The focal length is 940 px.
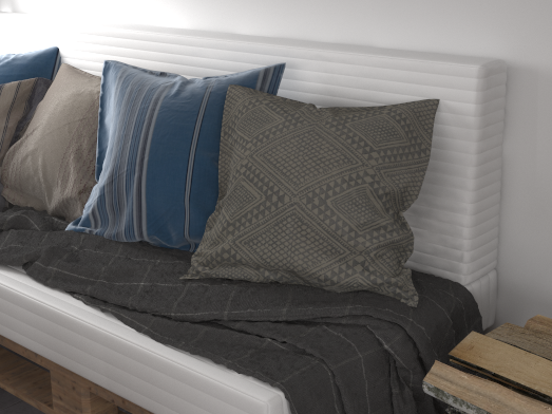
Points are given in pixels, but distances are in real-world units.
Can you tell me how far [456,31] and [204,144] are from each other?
24.8 inches

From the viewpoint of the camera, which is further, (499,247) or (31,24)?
(31,24)

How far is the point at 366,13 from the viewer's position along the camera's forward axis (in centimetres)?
227

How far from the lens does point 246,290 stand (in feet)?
6.43

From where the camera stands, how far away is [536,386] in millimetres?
1694

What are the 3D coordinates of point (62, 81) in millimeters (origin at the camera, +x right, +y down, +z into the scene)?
(-609, -357, 2634)

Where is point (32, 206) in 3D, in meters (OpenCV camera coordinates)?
(-0.67, 0.00, 2.54)

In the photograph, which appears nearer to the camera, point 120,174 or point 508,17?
point 508,17

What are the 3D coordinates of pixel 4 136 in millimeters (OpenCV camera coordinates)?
(-774, -200, 2629)

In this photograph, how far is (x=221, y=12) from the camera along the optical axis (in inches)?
102

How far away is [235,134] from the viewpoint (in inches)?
83.4

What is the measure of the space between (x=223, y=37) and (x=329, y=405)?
1123 millimetres

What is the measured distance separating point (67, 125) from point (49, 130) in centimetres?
6

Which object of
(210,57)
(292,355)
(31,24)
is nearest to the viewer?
(292,355)

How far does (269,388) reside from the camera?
1.68 metres

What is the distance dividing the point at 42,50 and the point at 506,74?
5.03ft

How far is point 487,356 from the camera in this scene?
178 centimetres

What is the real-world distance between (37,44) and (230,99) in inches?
42.7

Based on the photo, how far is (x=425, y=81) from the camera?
2067 millimetres

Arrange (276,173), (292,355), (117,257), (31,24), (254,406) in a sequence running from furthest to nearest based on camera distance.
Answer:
(31,24) > (117,257) > (276,173) > (292,355) > (254,406)

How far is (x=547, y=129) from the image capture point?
80.4 inches

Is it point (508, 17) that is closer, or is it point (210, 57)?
point (508, 17)

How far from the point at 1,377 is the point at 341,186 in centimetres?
100
